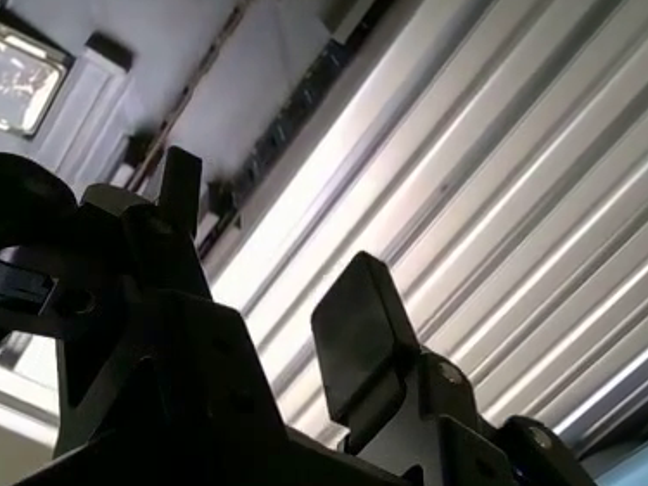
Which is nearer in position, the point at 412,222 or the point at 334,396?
the point at 334,396

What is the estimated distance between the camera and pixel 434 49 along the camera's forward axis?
0.856 feet

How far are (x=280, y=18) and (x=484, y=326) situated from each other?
172mm

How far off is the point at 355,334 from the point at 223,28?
0.142 meters

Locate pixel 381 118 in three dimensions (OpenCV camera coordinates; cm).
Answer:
(2.1, -4.8, 27.2)

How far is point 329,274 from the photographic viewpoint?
0.997 feet

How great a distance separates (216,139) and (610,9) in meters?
0.151

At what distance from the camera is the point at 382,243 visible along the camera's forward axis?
11.77 inches

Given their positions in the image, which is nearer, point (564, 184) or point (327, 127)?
point (327, 127)

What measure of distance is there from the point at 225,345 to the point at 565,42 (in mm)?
222

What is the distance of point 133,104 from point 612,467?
0.278 meters

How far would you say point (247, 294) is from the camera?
0.997 ft

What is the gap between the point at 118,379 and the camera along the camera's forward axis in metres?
0.094

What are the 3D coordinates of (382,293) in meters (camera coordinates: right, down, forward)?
(0.012, 0.010, 0.144)

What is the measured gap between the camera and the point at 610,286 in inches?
12.83

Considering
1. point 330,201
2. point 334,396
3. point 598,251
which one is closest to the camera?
point 334,396

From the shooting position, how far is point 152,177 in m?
0.251

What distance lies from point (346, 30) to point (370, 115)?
0.052 m

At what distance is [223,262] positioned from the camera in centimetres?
29.4

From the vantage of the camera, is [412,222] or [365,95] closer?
[365,95]

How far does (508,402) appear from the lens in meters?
0.354

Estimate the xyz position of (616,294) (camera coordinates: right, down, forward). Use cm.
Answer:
(13.2, 2.4, 33.0)

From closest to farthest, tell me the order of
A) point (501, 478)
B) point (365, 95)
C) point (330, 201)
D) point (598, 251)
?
point (501, 478) → point (365, 95) → point (330, 201) → point (598, 251)
